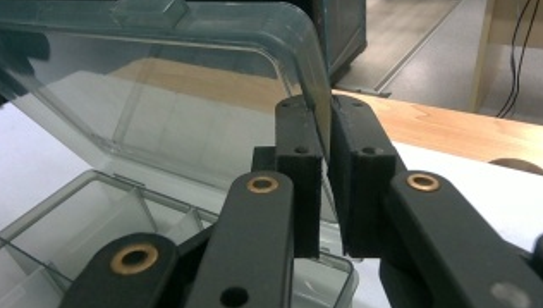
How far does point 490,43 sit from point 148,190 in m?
1.415

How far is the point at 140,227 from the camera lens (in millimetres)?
248

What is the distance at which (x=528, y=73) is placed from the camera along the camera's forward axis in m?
1.680

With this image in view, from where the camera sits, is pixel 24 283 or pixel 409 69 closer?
pixel 24 283

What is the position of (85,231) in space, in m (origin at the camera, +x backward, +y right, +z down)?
(-0.219, -0.105, 0.044)

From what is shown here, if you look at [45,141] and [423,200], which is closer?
[423,200]

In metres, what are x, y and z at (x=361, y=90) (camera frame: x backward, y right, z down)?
(-1.794, 0.443, -0.311)

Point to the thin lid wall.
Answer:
[145,85]

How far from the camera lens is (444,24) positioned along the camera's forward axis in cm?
233.6

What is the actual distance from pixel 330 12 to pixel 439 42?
0.933 meters

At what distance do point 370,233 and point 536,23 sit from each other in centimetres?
141.5

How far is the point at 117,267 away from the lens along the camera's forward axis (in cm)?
5.9

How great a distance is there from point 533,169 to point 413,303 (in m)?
0.288

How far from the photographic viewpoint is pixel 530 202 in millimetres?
236

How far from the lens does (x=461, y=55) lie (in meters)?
1.945

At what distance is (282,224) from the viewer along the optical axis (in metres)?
0.062

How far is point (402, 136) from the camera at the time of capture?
1.143ft

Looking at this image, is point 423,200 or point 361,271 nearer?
point 423,200
